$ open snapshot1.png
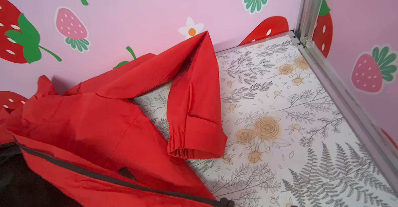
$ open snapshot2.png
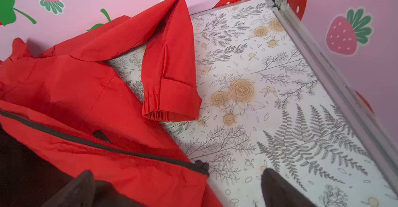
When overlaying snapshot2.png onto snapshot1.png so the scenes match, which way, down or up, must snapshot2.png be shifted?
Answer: down
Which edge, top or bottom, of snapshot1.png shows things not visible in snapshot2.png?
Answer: top
